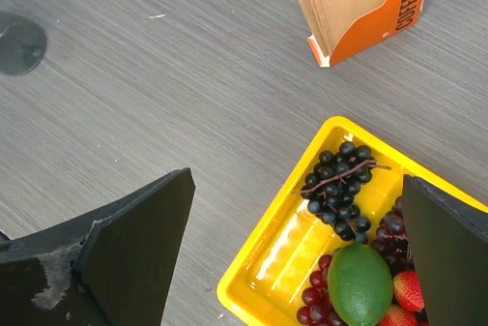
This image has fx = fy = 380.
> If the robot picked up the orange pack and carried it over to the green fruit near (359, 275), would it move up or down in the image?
down
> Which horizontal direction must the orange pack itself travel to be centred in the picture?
left
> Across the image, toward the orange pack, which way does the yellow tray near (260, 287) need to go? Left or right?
right
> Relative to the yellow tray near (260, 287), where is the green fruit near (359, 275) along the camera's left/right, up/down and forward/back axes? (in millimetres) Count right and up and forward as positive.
[107, 54, -105]
